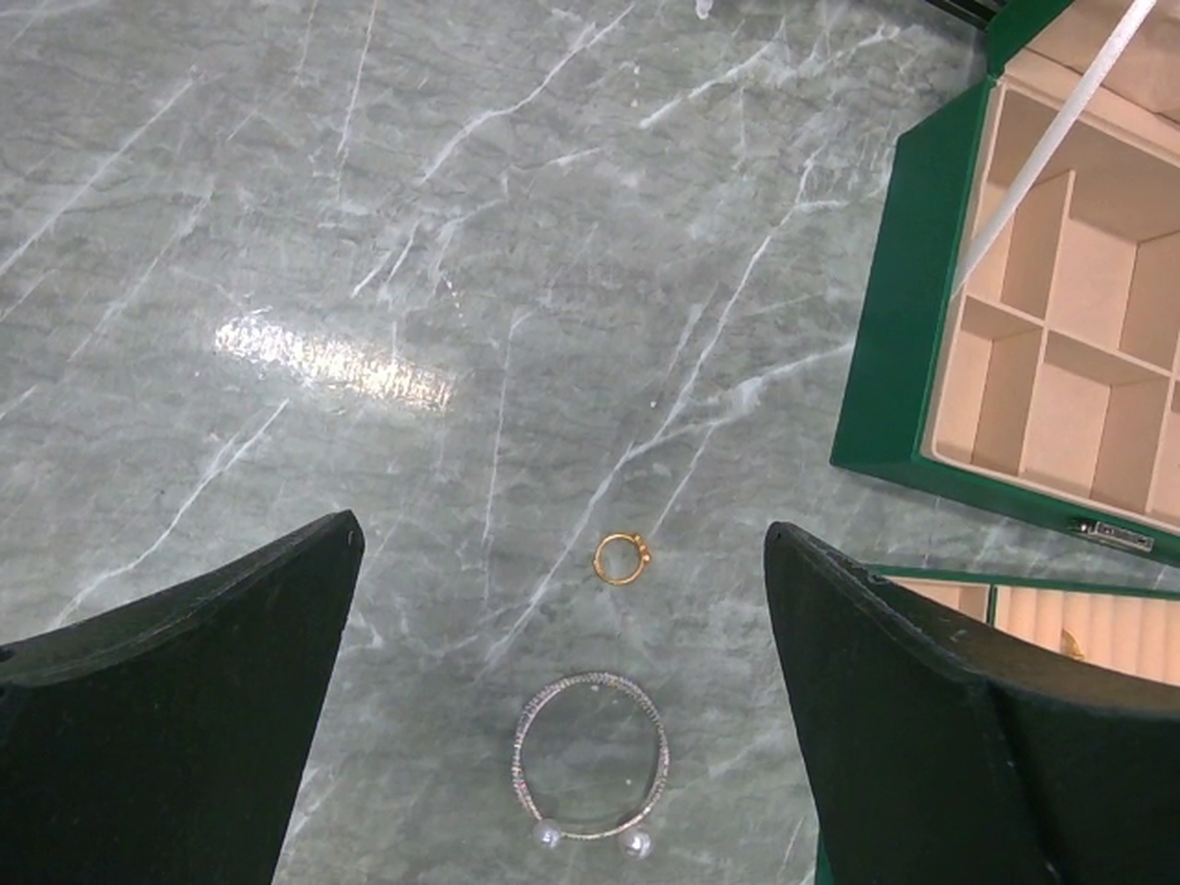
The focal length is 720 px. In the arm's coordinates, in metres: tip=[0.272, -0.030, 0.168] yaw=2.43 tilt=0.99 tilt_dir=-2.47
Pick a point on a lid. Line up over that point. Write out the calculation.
Lid: at (1066, 32)
Where the gripper would land: (471, 518)
Offset right in the picture ≈ 0.232 m
Offset up in the picture ≈ 0.204 m
Picture right, in the arm's axes = (cos(yaw), sin(yaw)) = (cos(2.43), sin(2.43)) = (-0.757, 0.653)
Picture up, in the arm's axes = (-sin(yaw), cos(yaw)) = (-0.653, -0.757)
Move = offset right * picture right + offset up * picture up = 0.232 * (-0.757, 0.653) + 0.204 * (-0.653, -0.757) = (-0.309, -0.003) m
New position = tip + move = (0.272, -0.030) + (-0.309, -0.003) = (-0.037, -0.033) m
Distance to move = sqrt((-0.309)^2 + (-0.003)^2) = 0.309 m
Lined up to begin with (within 0.02 m)? 0.309 >= 0.02, so no
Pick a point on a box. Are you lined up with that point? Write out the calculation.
Box: at (1018, 395)
Where the gripper would land: (471, 518)
Offset right in the picture ≈ 0.253 m
Offset up in the picture ≈ 0.060 m
Picture right, in the arm's axes = (cos(yaw), sin(yaw)) = (cos(2.43), sin(2.43)) = (-0.757, 0.653)
Picture up, in the arm's axes = (-sin(yaw), cos(yaw)) = (-0.653, -0.757)
Move = offset right * picture right + offset up * picture up = 0.253 * (-0.757, 0.653) + 0.060 * (-0.653, -0.757) = (-0.231, 0.120) m
New position = tip + move = (0.272, -0.030) + (-0.231, 0.120) = (0.041, 0.090) m
Distance to move = sqrt((-0.231)^2 + 0.120^2) = 0.260 m
Lined up (within 0.02 m)? 0.260 >= 0.02, so no
